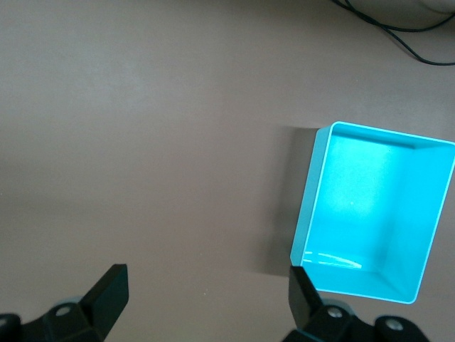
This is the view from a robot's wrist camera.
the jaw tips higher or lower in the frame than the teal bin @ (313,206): Lower.
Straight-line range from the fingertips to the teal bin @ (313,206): 16 in.
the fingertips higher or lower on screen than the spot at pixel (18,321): Higher.
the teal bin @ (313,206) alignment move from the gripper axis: 7 in right, 2 in down.
